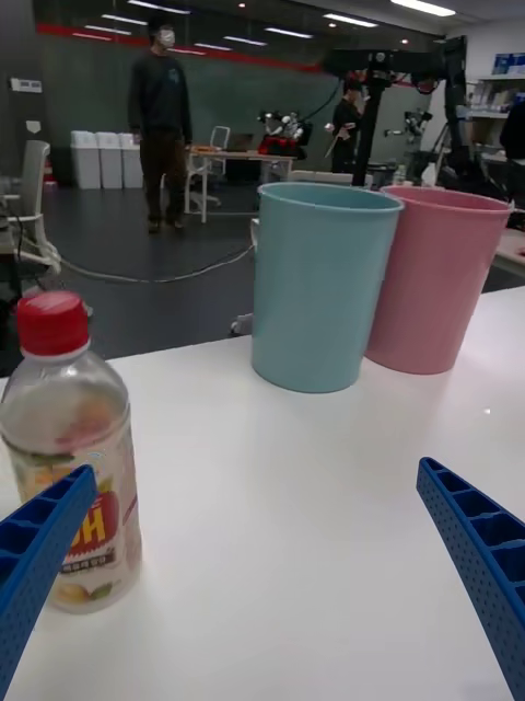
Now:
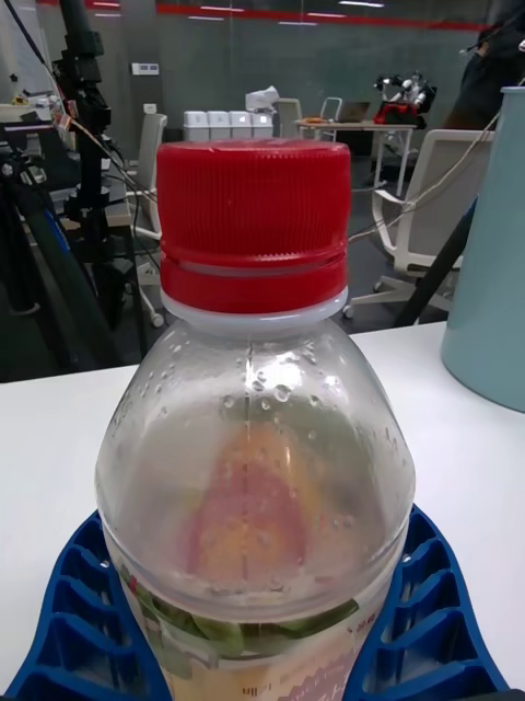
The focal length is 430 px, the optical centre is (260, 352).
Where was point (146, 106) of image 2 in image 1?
[28, 123]
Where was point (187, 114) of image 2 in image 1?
[74, 134]
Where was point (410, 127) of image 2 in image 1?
[290, 158]
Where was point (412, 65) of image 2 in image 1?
[294, 100]
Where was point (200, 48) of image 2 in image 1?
[86, 69]
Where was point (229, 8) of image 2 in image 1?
[114, 29]
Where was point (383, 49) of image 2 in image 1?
[265, 85]
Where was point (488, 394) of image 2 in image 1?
[272, 382]
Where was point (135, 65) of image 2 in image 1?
[14, 80]
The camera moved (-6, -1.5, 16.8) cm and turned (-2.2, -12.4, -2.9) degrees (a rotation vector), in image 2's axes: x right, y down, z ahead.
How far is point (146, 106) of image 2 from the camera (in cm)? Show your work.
In image 1: (28, 123)
Lens distortion: small
Corrected for the turn = (28, 123) rotated by (2.2, 12.4, 2.9) degrees = (145, 113)
Parallax in y = 113 - 106 = 7 px, too small to triangulate
Depth ≈ 543.0 cm
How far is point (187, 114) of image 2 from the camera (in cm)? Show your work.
In image 1: (74, 134)
Lens distortion: small
Corrected for the turn = (74, 134) rotated by (2.2, 12.4, 2.9) degrees = (185, 121)
Parallax in y = 121 - 114 = 7 px, too small to triangulate
Depth ≈ 573.6 cm
